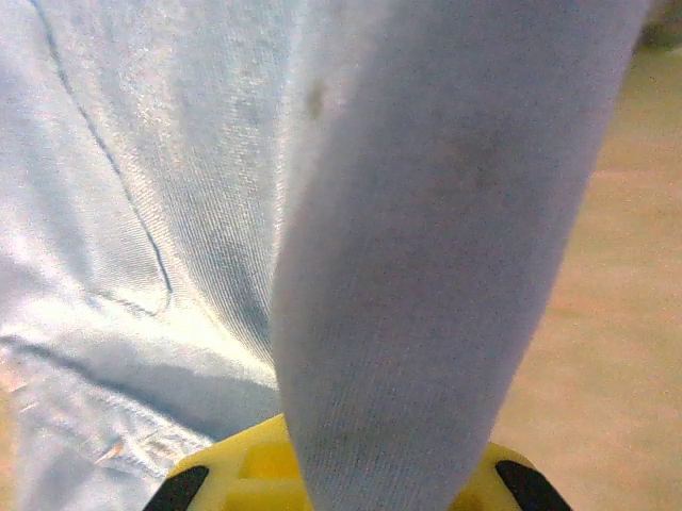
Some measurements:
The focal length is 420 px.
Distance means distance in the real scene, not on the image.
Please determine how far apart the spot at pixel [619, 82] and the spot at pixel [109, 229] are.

25.9 centimeters

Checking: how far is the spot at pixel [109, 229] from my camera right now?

19.9 centimeters

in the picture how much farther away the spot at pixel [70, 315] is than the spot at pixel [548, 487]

15.2 centimeters

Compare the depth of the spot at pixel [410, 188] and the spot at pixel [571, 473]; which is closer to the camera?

The spot at pixel [410, 188]

